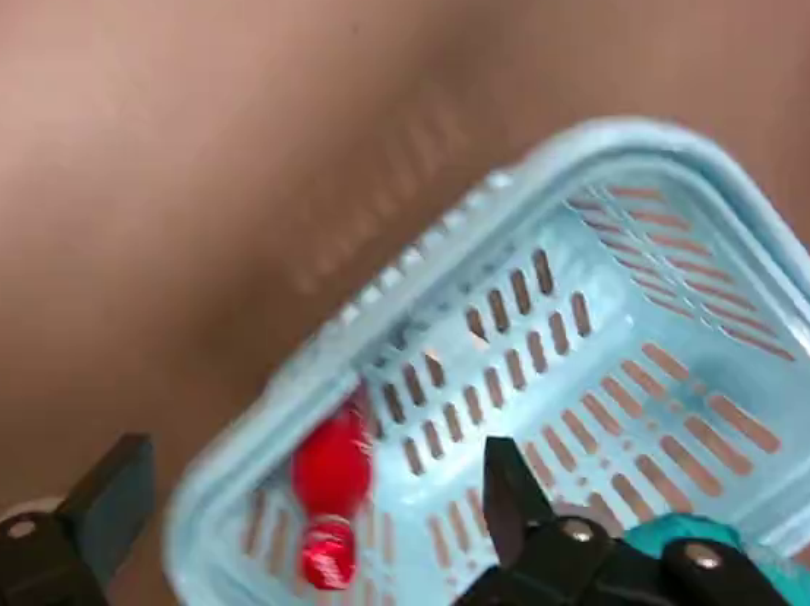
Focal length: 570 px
How far should the end effector advance along its axis to be level with the basket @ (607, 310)? Round it.
Answer: 0.27 m
how far sideways is the basket from the tool tip
Round it.
Answer: 0.20 m to the right
